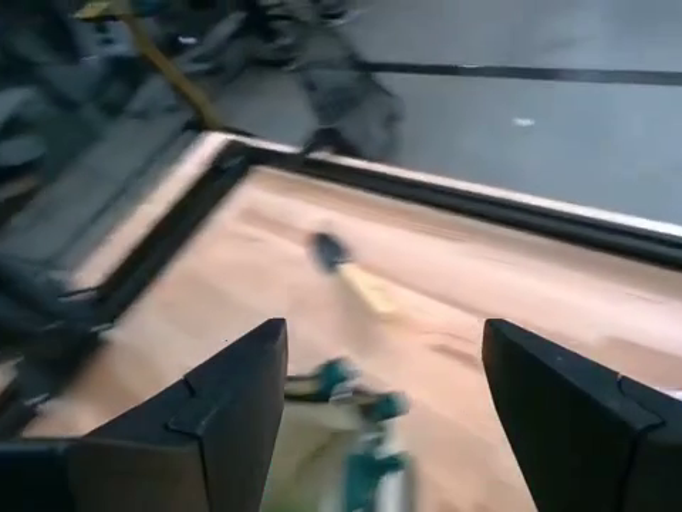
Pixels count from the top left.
Find the depth of pixel (516, 293).
39.3 cm
the camera and pixel (257, 451) less than 20 cm apart? Reply YES or NO.
YES
What's the z-distance of pixel (276, 418) from the camera?
9.4 cm
In this picture, how far from the camera is pixel (216, 167)?
70.9 cm
